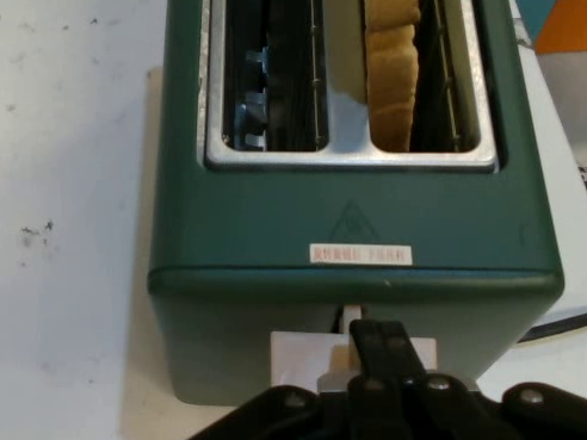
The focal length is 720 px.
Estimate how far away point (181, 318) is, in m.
0.229
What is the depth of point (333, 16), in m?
0.252
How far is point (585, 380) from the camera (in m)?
0.356
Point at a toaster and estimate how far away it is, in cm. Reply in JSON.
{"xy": [289, 220], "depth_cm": 21.8}
